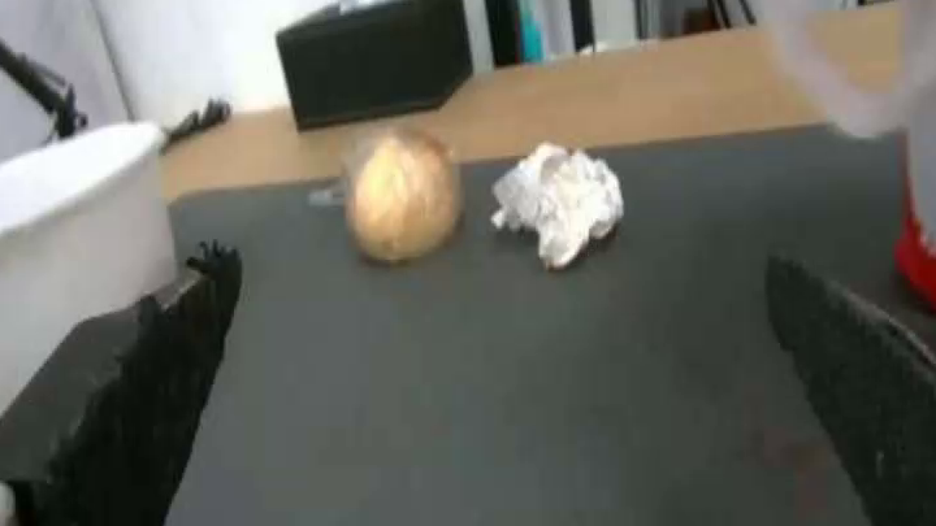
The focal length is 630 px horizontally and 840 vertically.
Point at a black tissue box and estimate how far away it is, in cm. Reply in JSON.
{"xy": [394, 57], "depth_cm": 71.8}
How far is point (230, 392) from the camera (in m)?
0.37
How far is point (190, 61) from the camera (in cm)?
99.9
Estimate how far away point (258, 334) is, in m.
0.41
